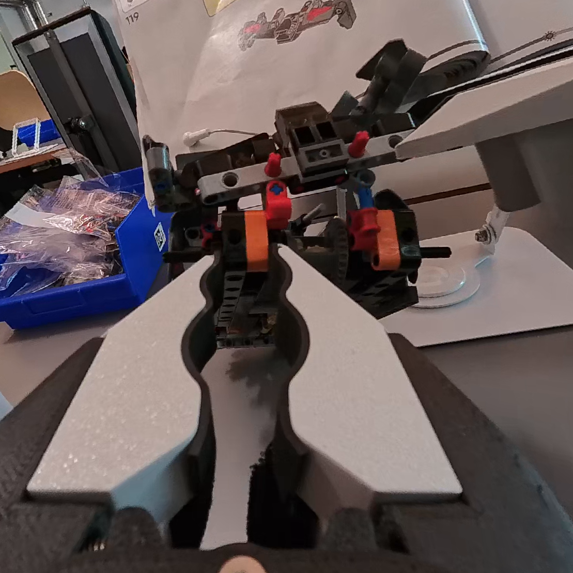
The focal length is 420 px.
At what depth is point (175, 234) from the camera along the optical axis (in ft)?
0.554

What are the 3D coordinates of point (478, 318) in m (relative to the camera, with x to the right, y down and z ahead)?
(0.156, 0.027, 0.363)

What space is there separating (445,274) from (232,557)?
1.291 ft

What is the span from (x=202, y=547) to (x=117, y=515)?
0.774 ft

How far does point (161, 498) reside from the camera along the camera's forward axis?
6.6 cm

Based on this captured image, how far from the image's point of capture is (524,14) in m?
0.272

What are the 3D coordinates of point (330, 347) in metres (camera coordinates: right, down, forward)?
(0.009, 0.013, 0.091)

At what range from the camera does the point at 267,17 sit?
0.970ft

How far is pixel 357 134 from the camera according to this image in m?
0.151

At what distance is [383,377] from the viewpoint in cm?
8.5

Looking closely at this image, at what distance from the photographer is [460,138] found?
15.1cm

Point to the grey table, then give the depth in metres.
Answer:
(554,417), 0.278 metres

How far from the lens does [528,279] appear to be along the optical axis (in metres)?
0.391

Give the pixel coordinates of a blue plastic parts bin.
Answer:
[50, 288]
